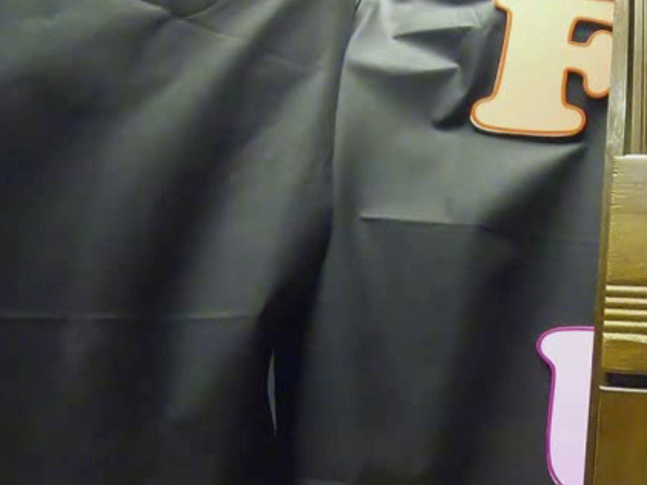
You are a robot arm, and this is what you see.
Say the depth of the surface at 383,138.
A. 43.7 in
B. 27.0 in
B
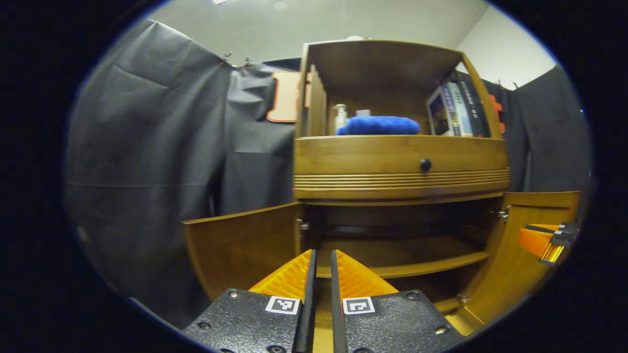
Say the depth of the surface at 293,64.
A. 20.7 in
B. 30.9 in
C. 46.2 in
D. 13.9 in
B
